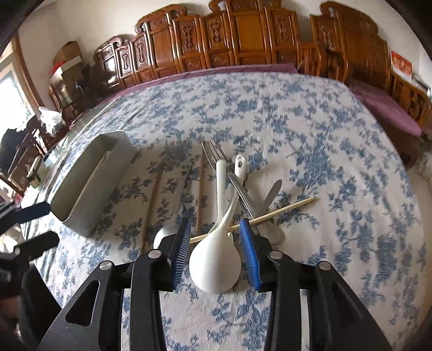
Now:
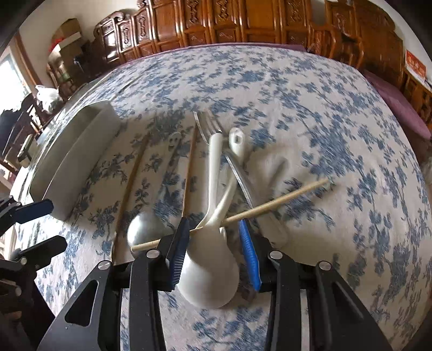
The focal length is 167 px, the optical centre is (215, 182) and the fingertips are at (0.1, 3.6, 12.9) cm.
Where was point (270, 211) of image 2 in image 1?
[268, 219]
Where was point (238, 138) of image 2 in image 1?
[240, 163]
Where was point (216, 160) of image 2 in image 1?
[221, 181]
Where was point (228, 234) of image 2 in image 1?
[235, 237]
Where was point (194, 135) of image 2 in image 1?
[202, 161]
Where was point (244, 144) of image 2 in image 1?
[244, 167]
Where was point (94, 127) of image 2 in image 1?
[114, 155]
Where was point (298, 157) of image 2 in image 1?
[287, 174]
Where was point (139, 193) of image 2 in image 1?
[160, 210]
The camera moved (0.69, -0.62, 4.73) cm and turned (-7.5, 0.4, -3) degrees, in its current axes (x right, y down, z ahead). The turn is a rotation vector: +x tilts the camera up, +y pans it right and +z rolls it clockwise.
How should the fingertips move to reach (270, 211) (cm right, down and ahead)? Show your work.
Match in image 1: (268, 219)
Lens distortion: too large to triangulate
Estimated depth ≈ 13.8 cm
Right of the camera ≈ 4.9 cm
Down from the camera ≈ 2.5 cm
From the fingertips = (right, down, depth) − fingertips = (4.9, 2.5, 13.8) − (0.1, 3.6, 12.9) = (4.8, -1.1, 0.9) cm
Would the fingertips close on that exact spot? maybe
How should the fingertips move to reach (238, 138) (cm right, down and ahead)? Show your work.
Match in image 1: (240, 163)
Lens distortion: small
With the camera's turn undone = (240, 163) rotated by (7.5, -0.4, 3) degrees = (241, 142)
Shift in y = 142 − 138 = 4 px, too small to triangulate
Estimated depth ≈ 17.2 cm
Right of the camera = (x − centre x) × depth ÷ focal length = (238 − 215) × 17.2 ÷ 167 = 2.4 cm
Down from the camera = (y − centre y) × depth ÷ focal length = (138 − 182) × 17.2 ÷ 167 = -4.5 cm
From the fingertips = (right, down, depth) − fingertips = (2.4, -4.5, 17.2) − (0.1, 3.6, 12.9) = (2.3, -8.1, 4.3) cm
Would the fingertips close on that exact spot? no
